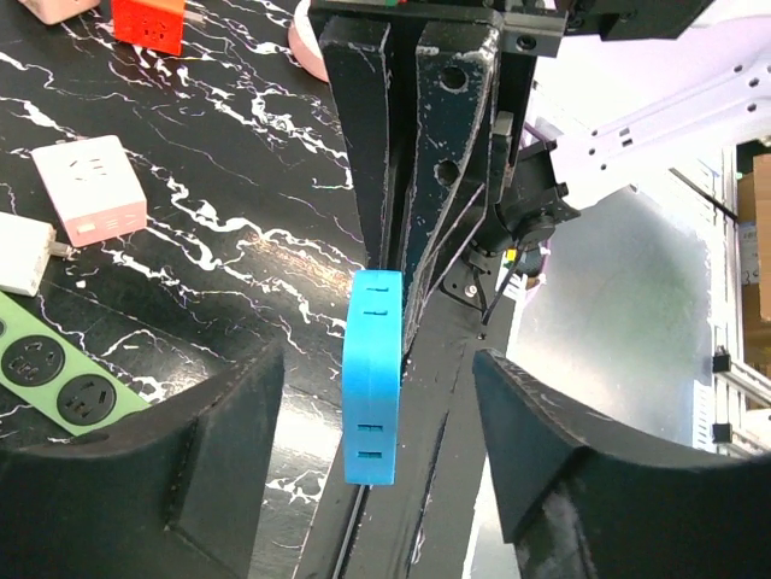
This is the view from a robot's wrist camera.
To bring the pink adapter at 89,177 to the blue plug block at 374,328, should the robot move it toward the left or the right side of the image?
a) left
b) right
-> b) right
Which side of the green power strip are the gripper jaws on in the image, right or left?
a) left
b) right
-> b) right
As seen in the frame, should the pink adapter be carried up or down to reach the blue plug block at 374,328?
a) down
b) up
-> a) down
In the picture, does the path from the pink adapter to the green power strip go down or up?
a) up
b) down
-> b) down
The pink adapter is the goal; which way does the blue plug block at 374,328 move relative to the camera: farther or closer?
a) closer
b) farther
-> b) farther
